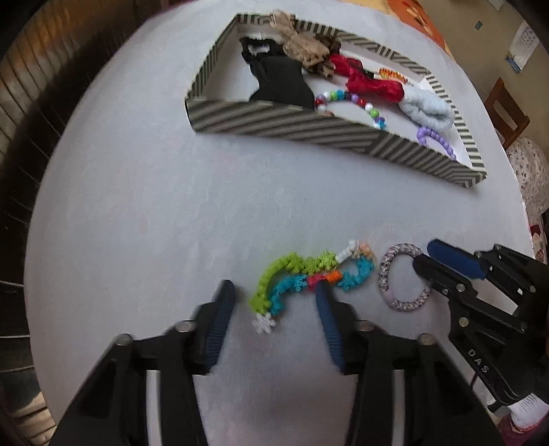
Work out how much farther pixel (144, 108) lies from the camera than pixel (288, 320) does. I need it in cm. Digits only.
3.4
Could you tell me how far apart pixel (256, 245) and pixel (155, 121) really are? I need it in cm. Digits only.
14.2
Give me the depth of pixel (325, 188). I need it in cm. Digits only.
15.7
